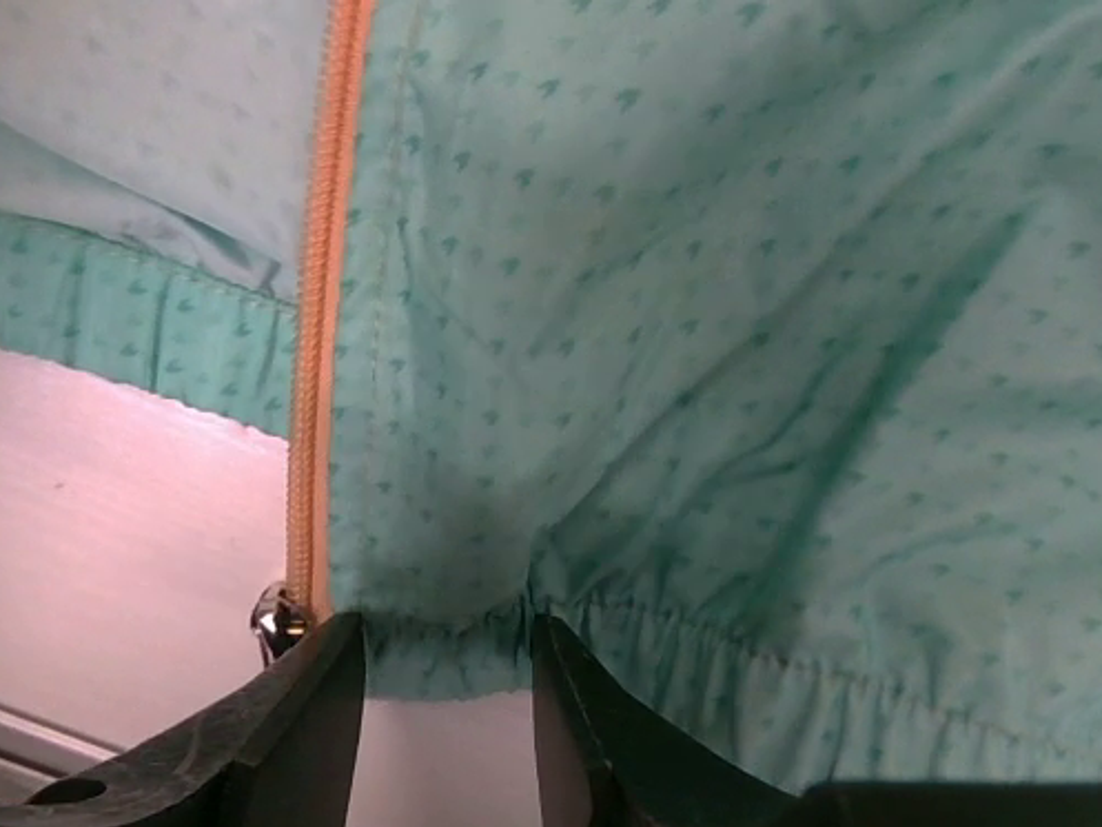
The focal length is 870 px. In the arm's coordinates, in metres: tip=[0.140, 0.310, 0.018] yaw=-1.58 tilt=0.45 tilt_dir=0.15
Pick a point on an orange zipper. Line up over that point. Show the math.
Orange zipper: pixel (333, 156)
Going straight down, the gripper lands at: (444, 637)
Offset right in the picture ≈ -0.013 m
Offset up in the picture ≈ 0.077 m
Picture right, in the arm's axes = (cos(yaw), sin(yaw)) = (cos(-1.58), sin(-1.58)) = (-0.009, -1.000)
Picture up, in the arm's axes = (-sin(yaw), cos(yaw)) = (1.000, -0.009)
Move = offset right * picture right + offset up * picture up = -0.013 * (-0.009, -1.000) + 0.077 * (1.000, -0.009) = (0.077, 0.012) m
Target = tip + move = (0.140, 0.310) + (0.077, 0.012) = (0.217, 0.322) m
Distance to move = sqrt(0.077^2 + 0.012^2) = 0.078 m
Lined up before the move (within 0.02 m)? 0.078 >= 0.02, so no
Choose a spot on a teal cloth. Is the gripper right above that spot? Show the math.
Teal cloth: pixel (752, 360)
Going straight down, the gripper lands at: (444, 637)
Offset right in the picture ≈ 0.045 m
Offset up in the picture ≈ 0.049 m
Picture right, in the arm's axes = (cos(yaw), sin(yaw)) = (cos(-1.58), sin(-1.58)) = (-0.009, -1.000)
Picture up, in the arm's axes = (-sin(yaw), cos(yaw)) = (1.000, -0.009)
Move = offset right * picture right + offset up * picture up = 0.045 * (-0.009, -1.000) + 0.049 * (1.000, -0.009) = (0.049, -0.045) m
Target = tip + move = (0.140, 0.310) + (0.049, -0.045) = (0.189, 0.265) m
Distance to move = sqrt(0.049^2 + (-0.045)^2) = 0.067 m
Lined up (within 0.02 m)? 0.067 >= 0.02, so no
